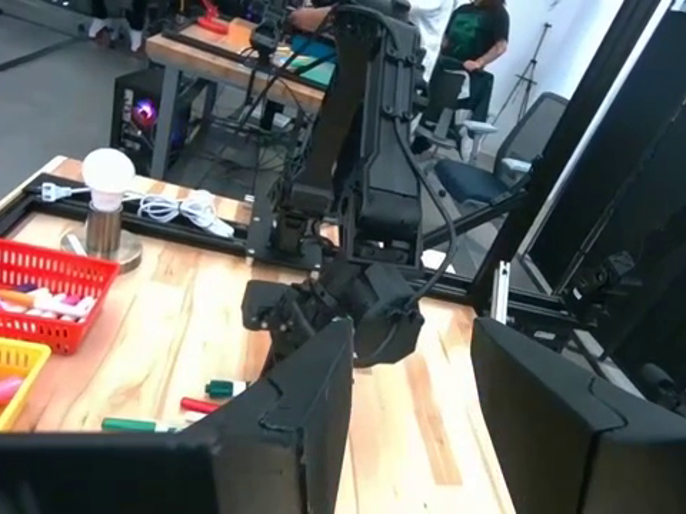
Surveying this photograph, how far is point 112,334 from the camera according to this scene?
543 mm

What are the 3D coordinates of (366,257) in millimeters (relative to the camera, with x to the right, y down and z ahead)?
(22, 1, 423)

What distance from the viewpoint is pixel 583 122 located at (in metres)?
0.660

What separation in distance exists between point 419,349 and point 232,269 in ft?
1.014

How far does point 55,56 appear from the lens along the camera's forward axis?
3.593 meters

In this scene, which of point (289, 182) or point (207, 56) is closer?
point (289, 182)

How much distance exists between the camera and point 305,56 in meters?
2.119

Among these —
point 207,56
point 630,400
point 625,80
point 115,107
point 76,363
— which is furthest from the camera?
point 625,80

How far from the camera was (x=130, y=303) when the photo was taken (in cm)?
59.3

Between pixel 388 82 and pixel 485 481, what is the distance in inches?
17.87

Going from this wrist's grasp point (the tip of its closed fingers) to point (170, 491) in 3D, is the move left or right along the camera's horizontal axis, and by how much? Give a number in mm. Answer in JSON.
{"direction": "left", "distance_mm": 31}

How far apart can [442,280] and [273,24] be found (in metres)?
1.321

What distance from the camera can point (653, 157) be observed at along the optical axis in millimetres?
2341

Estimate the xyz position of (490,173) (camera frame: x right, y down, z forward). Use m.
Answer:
(0.882, -0.498, 2.705)

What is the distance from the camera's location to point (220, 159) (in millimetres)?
2583

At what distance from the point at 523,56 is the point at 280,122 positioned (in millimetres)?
2484

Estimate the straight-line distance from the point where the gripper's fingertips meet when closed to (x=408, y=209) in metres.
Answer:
0.333

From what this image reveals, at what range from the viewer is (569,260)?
2825 mm

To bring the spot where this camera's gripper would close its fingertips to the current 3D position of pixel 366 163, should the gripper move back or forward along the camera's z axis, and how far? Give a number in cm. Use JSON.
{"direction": "forward", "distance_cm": 32.1}

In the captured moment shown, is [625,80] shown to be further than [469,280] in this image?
Yes

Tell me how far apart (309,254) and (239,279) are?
125 millimetres

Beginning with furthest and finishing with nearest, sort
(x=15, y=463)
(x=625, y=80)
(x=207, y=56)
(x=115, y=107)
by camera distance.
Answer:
(x=625, y=80) > (x=115, y=107) > (x=207, y=56) > (x=15, y=463)

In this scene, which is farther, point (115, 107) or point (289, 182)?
point (115, 107)

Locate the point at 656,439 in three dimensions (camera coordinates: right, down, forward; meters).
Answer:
(0.035, 0.020, 0.049)

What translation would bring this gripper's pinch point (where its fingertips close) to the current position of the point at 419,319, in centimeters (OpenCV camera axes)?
(4.8, 3.3, 28.5)

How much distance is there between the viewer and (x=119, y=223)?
629mm

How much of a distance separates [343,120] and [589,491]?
58.5cm
